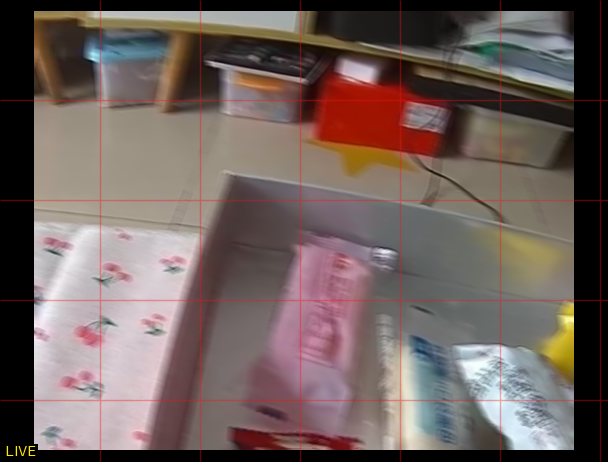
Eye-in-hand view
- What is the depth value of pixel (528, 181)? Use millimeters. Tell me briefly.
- It's roughly 1033 mm from the lens.
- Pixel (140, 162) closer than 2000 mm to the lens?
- Yes.
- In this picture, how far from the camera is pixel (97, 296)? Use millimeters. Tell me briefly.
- About 268 mm.
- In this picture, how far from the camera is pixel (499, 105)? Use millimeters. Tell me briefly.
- About 961 mm.
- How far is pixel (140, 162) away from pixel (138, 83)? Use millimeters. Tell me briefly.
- It's about 195 mm.
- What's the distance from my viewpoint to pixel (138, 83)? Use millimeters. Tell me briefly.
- The depth is 1031 mm.
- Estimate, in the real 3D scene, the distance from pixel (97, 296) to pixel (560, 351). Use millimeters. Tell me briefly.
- I get 221 mm.
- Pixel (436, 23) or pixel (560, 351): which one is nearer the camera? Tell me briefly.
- Pixel (560, 351) is closer to the camera.
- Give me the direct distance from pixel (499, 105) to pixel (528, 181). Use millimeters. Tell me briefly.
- Roughly 165 mm.
